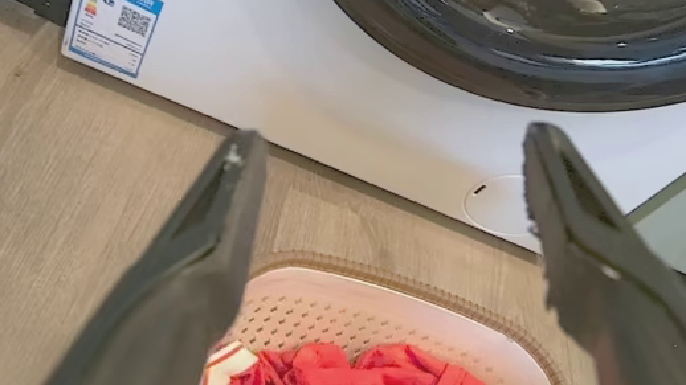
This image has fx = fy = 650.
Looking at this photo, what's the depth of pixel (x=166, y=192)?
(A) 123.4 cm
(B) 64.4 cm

(B)

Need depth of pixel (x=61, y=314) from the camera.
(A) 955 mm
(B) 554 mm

(B)

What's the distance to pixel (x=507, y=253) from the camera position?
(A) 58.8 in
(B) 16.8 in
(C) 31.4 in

(C)

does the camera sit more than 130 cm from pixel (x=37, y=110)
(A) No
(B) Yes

(A)

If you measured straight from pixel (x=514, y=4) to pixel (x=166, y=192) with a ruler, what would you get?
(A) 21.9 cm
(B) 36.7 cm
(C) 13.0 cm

(B)

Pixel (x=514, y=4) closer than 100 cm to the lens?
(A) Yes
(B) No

(A)

